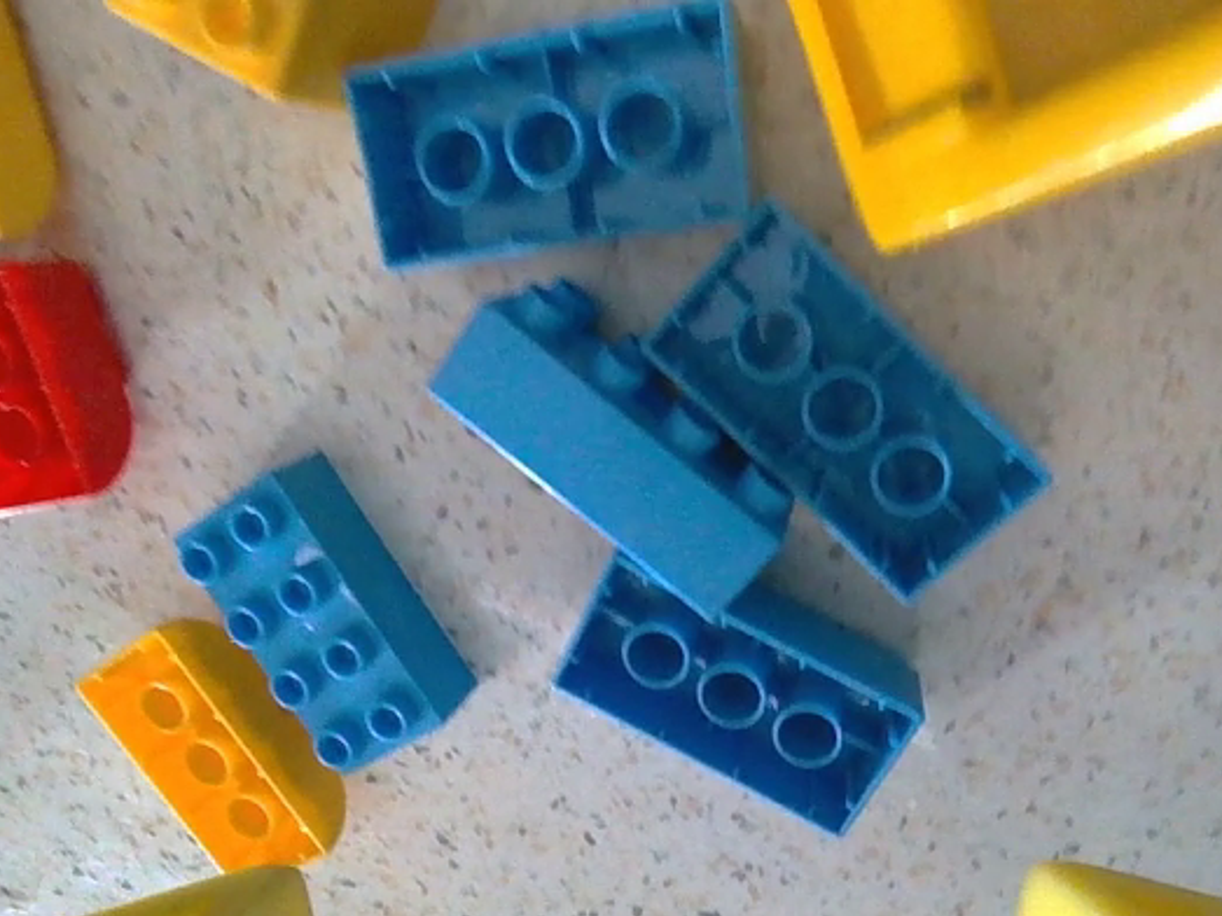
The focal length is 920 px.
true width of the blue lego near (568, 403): 27mm
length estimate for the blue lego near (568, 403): 62mm
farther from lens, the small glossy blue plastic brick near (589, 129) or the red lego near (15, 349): the red lego
